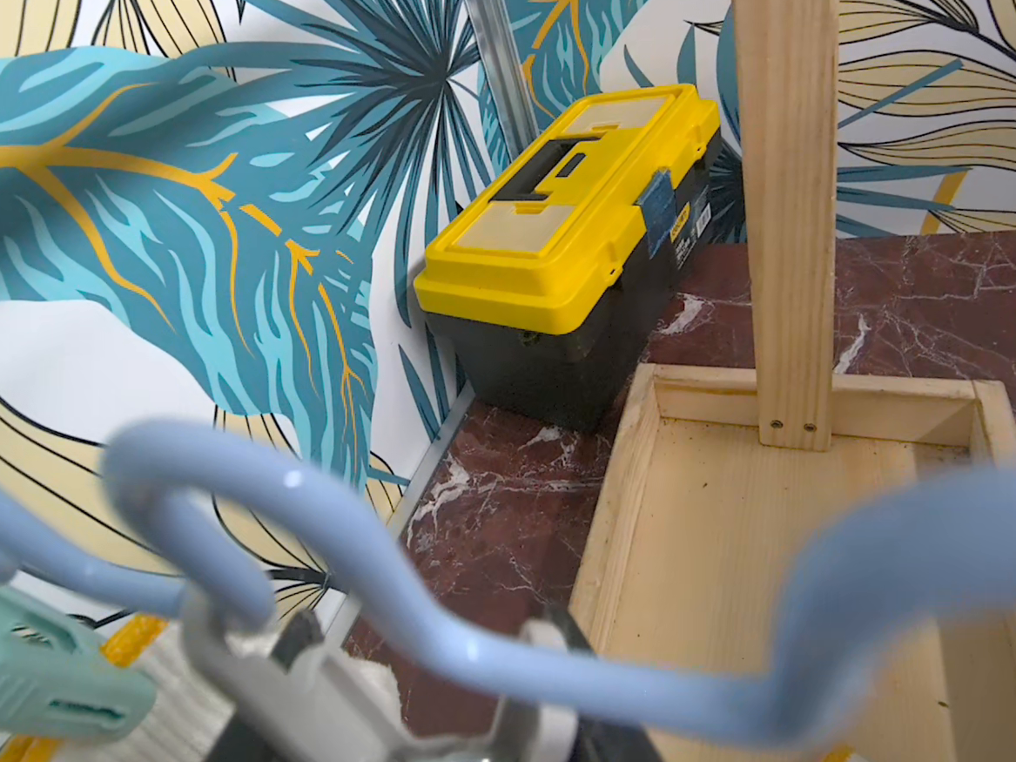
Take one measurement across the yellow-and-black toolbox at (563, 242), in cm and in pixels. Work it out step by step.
True span ≈ 36.3 cm
Opposite edges: (484, 398), (641, 90)
Apparent span = √((641 - 484)² + (398 - 90)²) = 346 px
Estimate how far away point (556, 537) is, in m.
0.478
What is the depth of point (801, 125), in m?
0.323
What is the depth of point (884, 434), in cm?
43.2
